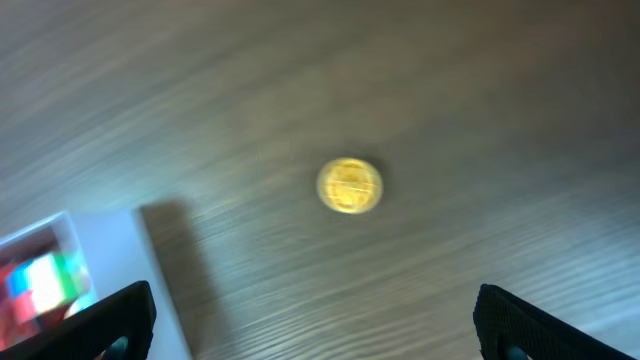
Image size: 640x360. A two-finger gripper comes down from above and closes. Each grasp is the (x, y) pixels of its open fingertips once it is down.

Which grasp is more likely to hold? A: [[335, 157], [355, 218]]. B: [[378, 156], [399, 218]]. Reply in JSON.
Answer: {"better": "A", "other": "slips"}

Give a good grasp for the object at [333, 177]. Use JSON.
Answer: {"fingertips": [[340, 220], [361, 152]]}

